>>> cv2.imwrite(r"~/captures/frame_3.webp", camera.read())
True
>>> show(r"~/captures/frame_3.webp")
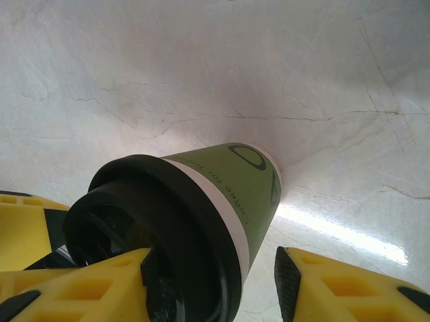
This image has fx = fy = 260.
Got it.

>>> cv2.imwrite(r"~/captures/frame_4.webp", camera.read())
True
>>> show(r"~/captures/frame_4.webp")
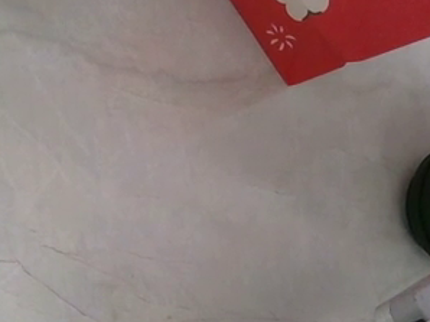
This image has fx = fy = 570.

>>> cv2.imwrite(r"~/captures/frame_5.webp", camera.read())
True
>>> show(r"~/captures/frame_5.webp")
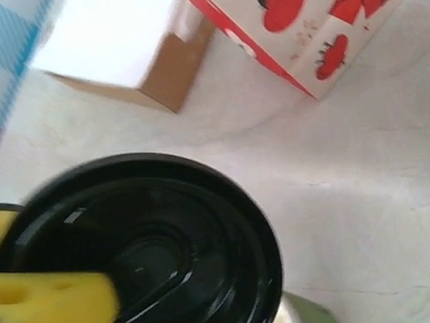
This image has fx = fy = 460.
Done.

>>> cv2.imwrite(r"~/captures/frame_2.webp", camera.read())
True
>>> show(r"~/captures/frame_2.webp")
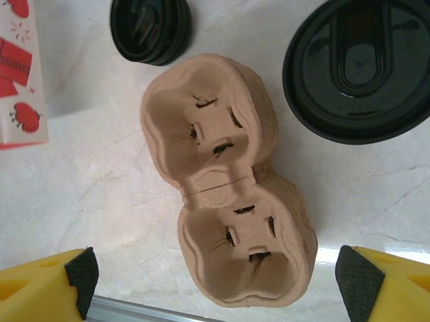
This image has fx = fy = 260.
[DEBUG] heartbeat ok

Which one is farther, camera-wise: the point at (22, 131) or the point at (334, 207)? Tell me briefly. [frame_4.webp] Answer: The farther one is the point at (334, 207).
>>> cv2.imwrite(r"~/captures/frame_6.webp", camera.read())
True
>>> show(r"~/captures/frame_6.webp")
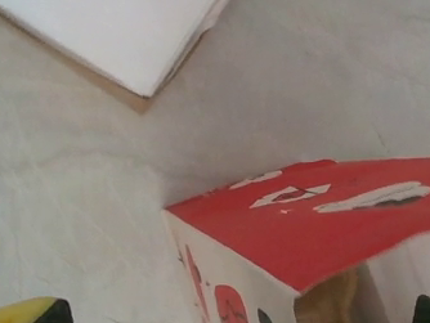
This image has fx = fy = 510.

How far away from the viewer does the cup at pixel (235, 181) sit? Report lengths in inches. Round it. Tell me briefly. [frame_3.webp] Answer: I'd estimate 5 inches.
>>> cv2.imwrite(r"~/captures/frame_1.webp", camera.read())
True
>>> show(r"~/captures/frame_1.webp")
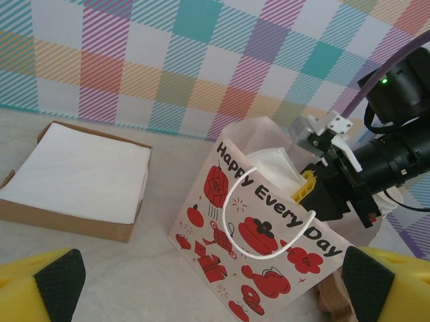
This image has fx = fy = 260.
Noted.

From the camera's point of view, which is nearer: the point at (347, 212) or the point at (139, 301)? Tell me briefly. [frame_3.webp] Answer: Looks like the point at (139, 301).
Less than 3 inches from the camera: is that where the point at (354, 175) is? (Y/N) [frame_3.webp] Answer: N.
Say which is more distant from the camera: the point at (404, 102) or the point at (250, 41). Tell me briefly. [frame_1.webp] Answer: That would be the point at (250, 41).
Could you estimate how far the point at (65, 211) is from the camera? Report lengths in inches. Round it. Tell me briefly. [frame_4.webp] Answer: Maybe 11 inches.
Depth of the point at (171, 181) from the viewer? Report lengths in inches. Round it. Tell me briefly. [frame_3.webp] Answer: Estimated at 4 inches.
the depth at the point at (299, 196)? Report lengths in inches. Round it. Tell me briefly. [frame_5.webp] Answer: Looks like 14 inches.
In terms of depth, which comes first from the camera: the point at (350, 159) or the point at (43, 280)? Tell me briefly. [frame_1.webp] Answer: That's the point at (43, 280).
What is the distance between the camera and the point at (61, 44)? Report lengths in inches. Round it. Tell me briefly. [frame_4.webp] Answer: Estimated at 12 inches.
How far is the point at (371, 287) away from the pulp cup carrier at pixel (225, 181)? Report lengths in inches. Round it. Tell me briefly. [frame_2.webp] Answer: 6 inches
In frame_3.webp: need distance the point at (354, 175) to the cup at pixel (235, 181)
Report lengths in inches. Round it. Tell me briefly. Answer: Best guess: 4 inches.
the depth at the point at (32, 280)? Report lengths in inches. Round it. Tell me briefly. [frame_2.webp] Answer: It's 3 inches away.
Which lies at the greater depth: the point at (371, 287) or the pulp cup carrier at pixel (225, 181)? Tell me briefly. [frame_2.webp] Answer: The pulp cup carrier at pixel (225, 181) is the farther one.
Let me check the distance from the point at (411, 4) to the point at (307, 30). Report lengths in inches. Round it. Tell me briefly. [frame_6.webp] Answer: Approximately 4 inches.
